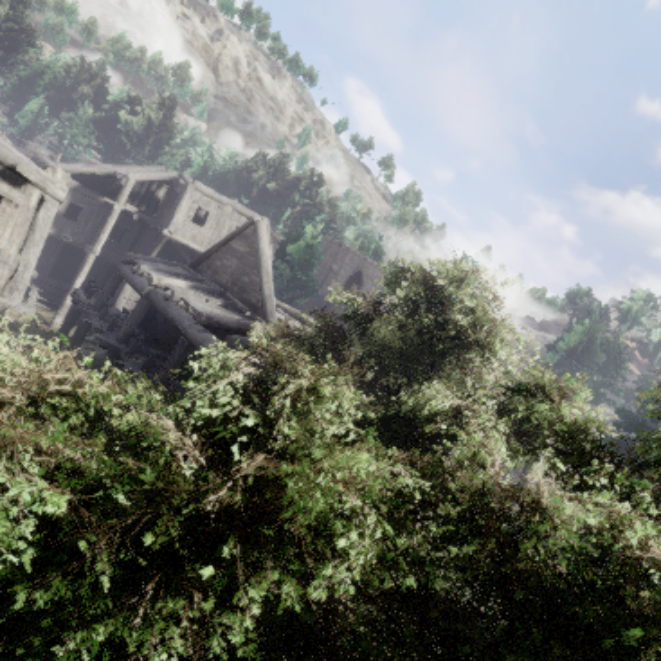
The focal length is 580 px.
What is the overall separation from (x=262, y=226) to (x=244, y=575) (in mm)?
19540

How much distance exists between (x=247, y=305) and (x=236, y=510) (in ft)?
56.5

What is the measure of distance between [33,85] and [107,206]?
60452 mm

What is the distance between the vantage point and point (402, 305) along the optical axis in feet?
46.0

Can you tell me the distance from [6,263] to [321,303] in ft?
137

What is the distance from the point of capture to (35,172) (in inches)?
492

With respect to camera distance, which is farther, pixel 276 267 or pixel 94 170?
pixel 276 267

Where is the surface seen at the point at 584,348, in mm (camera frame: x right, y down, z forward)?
(19115, 1386, 41649)

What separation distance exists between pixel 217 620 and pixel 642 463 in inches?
162

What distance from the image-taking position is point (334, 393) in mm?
5802

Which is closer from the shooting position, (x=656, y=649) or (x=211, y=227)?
(x=656, y=649)

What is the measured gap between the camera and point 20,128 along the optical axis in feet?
249

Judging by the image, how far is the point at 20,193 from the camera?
12442mm

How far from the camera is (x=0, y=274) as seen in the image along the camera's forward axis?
12773 millimetres

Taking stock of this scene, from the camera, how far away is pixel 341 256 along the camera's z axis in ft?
176

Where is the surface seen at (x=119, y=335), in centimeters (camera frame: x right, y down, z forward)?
(-720, 24, 2071)

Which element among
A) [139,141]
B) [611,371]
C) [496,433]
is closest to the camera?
[496,433]

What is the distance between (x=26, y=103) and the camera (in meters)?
81.6

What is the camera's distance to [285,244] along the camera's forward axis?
3963cm

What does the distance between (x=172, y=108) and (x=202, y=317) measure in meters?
60.1

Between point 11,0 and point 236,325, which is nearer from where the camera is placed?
point 236,325

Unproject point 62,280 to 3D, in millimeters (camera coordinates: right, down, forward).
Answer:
(-16869, -3108, 38542)

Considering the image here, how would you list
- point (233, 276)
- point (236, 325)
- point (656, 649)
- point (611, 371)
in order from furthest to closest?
point (611, 371) > point (233, 276) > point (236, 325) > point (656, 649)
